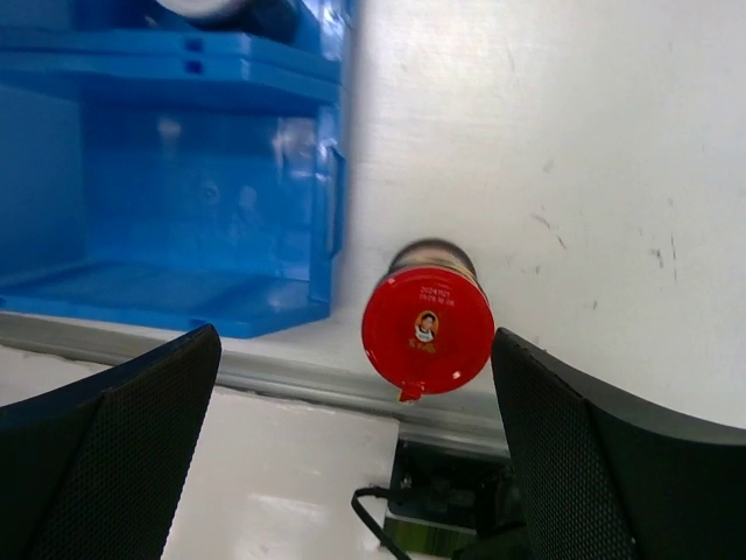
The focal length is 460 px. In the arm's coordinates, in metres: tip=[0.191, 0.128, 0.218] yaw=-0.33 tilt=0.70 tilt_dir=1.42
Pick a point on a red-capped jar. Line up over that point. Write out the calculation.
Red-capped jar: pixel (428, 326)
Going straight down, the gripper lands at: (383, 290)
Offset right in the picture ≈ 0.022 m
Offset up in the picture ≈ -0.016 m
Picture right, in the arm's axes = (cos(yaw), sin(yaw)) = (cos(-0.33), sin(-0.33)) = (0.946, -0.324)
Picture up, in the arm's axes = (-sin(yaw), cos(yaw)) = (0.324, 0.946)
Move = offset right · picture right + offset up · picture up = 0.022 · (0.946, -0.324) + (-0.016) · (0.324, 0.946) = (0.016, -0.022) m
New position = tip + move = (0.191, 0.128) + (0.016, -0.022) = (0.207, 0.106) m
Length of the move = √(0.016² + (-0.022)²) = 0.027 m
Lined up to begin with (within 0.02 m)? 0.027 ≥ 0.02, so no
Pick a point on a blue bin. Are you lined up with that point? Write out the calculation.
Blue bin: pixel (171, 183)
Going straight down, the gripper lands at: (383, 290)
Offset right in the picture ≈ -0.189 m
Offset up in the picture ≈ 0.054 m
Picture right, in the arm's axes = (cos(yaw), sin(yaw)) = (cos(-0.33), sin(-0.33)) = (0.946, -0.324)
Picture up, in the arm's axes = (-sin(yaw), cos(yaw)) = (0.324, 0.946)
Move = offset right · picture right + offset up · picture up = -0.189 · (0.946, -0.324) + 0.054 · (0.324, 0.946) = (-0.161, 0.112) m
New position = tip + move = (0.191, 0.128) + (-0.161, 0.112) = (0.030, 0.240) m
Length of the move = √((-0.161)² + 0.112²) = 0.196 m
Lined up (within 0.02 m)? 0.196 ≥ 0.02, so no
